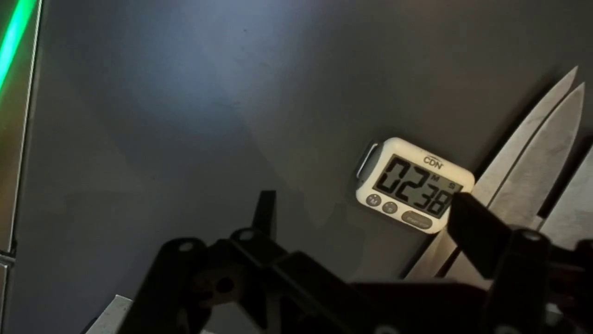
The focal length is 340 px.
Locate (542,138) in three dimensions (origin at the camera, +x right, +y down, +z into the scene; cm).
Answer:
(18.9, -2.3, 26.4)

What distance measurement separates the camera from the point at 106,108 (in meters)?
0.299

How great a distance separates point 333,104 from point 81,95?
22.0 centimetres

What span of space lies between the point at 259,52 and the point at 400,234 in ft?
0.666

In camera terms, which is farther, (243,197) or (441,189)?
(243,197)

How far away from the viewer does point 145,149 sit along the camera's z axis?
309 millimetres

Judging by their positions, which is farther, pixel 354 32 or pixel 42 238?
pixel 42 238

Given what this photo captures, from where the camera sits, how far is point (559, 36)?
25.0cm

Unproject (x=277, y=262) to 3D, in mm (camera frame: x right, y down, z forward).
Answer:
(-6, 26, 95)

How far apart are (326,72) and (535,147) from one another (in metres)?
0.174

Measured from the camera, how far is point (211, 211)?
32.4 centimetres

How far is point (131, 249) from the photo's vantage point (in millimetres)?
349

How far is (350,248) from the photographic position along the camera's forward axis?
324mm

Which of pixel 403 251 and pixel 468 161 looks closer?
pixel 468 161

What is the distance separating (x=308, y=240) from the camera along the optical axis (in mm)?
325

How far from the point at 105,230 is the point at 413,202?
29.8 cm

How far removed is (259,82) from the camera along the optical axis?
279 mm

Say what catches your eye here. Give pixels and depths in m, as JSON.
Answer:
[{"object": "white timer", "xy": [413, 185], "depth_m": 0.270}, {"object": "dark panel", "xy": [208, 116], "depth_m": 0.293}, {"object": "longer button", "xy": [417, 220], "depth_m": 0.279}]
